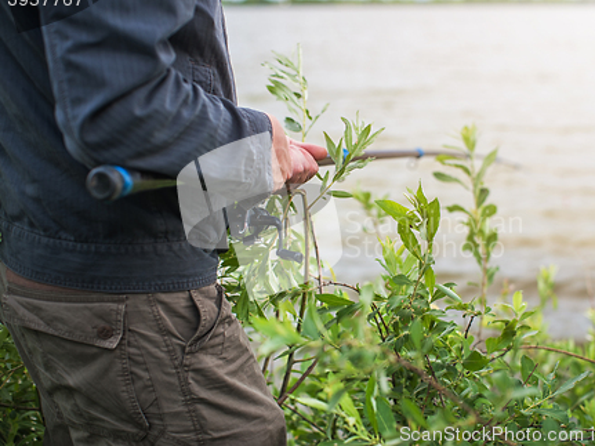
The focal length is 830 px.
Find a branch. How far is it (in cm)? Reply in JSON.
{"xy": [436, 385], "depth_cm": 129.1}
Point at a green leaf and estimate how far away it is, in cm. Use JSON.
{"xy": [372, 402], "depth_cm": 131.1}
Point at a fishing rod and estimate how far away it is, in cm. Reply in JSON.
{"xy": [152, 181], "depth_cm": 132.2}
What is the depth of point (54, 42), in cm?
124.1
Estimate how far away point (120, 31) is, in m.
1.241
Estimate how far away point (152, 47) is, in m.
1.262
